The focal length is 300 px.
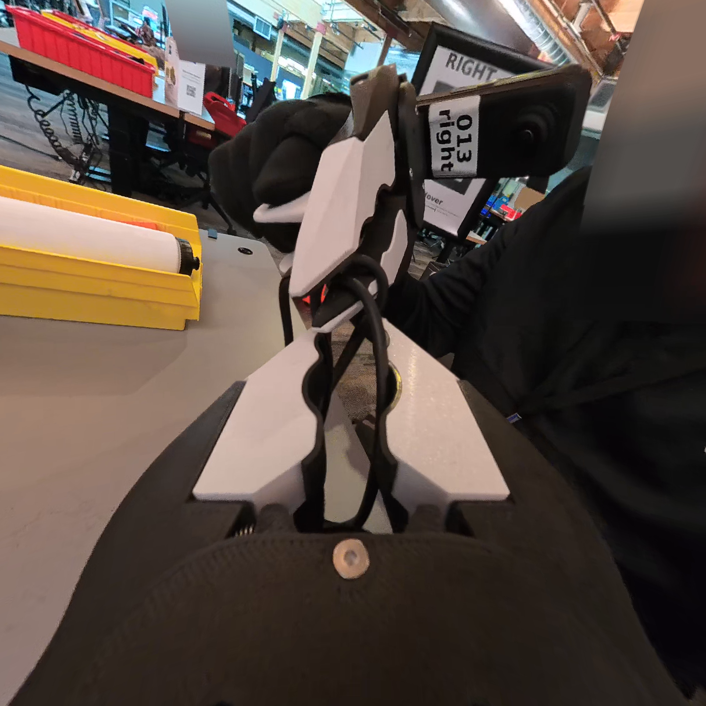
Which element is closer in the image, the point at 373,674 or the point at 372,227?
the point at 373,674

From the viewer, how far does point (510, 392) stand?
350mm

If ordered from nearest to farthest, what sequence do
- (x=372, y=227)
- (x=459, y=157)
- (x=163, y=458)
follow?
(x=163, y=458) < (x=372, y=227) < (x=459, y=157)

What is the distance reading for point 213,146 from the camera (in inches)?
76.87

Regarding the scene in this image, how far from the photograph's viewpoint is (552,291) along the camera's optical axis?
33.7cm

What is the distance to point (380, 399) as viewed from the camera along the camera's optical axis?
100mm

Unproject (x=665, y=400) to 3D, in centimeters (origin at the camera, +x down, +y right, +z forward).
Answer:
(4.1, 26.6, 25.2)

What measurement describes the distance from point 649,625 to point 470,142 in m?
0.446

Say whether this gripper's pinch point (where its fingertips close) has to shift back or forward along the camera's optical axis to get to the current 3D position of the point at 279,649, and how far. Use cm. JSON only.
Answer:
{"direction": "back", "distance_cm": 11.2}

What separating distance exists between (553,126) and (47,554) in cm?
43.0

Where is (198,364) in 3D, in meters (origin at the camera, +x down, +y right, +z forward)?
(0.016, -0.215, 0.412)

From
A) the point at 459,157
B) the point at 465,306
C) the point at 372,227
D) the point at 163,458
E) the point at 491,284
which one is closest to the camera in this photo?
the point at 163,458

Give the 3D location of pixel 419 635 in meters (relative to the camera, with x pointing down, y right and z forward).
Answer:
(0.039, 0.009, 0.041)

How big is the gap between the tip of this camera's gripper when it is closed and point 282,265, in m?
0.049

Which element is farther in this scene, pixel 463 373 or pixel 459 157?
pixel 463 373

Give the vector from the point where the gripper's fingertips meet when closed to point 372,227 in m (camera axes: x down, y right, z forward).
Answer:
(-0.047, 0.010, -0.004)

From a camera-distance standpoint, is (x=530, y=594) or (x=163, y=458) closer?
(x=530, y=594)

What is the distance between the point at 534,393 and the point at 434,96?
0.293 m

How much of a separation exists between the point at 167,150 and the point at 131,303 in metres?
2.828

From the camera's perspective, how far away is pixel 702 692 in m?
0.382

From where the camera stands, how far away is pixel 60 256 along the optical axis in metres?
0.321

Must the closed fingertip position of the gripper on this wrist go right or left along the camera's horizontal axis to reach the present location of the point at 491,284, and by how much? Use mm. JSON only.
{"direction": "right", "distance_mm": 185}

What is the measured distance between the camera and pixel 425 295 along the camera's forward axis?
444 millimetres

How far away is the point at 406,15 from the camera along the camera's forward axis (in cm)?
485.7

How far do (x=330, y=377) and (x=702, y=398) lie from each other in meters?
0.306

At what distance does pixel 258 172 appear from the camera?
0.150 meters

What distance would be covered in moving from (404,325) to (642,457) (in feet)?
0.931
